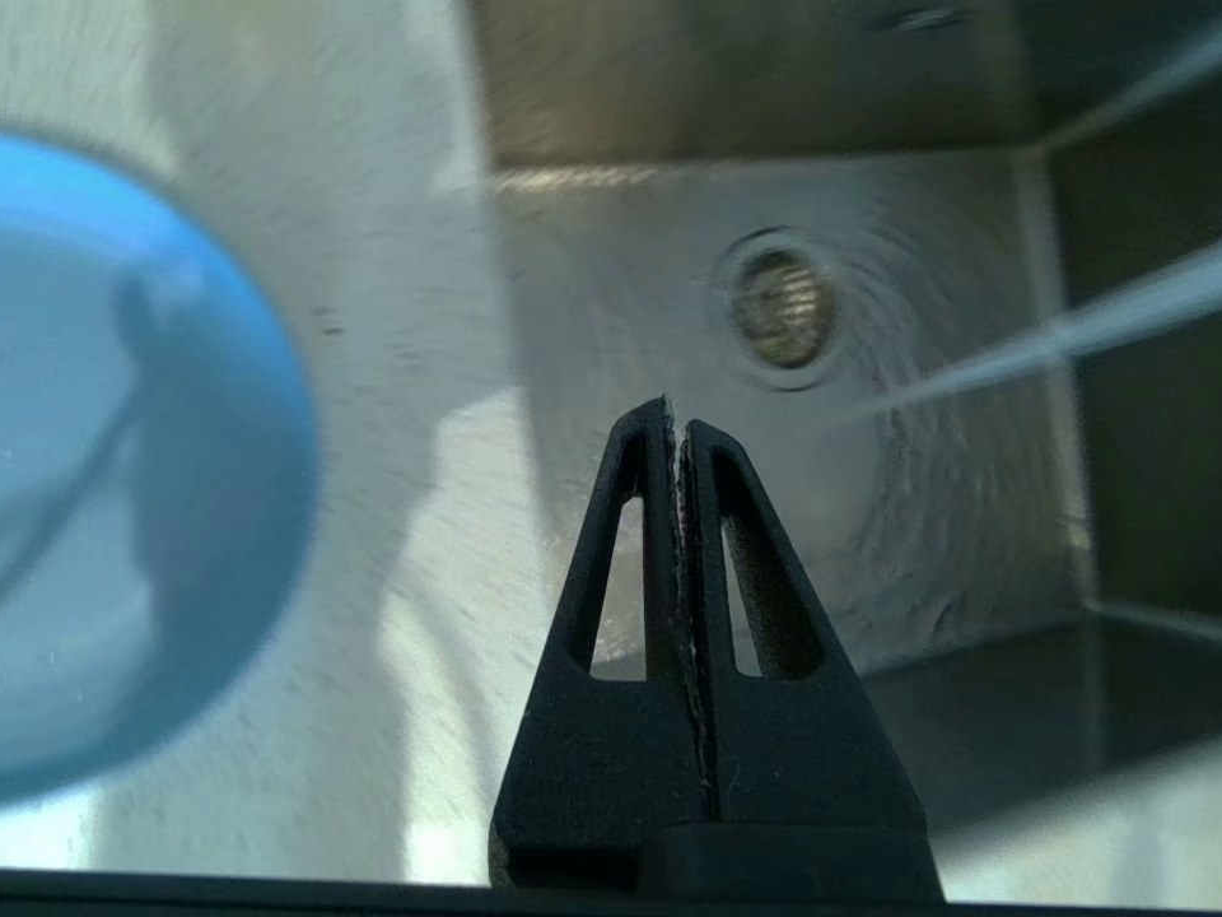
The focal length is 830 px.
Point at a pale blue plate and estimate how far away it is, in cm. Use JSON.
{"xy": [14, 470], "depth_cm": 25.0}
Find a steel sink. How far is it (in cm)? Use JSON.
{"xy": [1045, 510], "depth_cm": 66.7}
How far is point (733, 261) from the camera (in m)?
0.583
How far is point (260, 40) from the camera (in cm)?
29.2
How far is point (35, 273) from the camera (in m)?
0.251
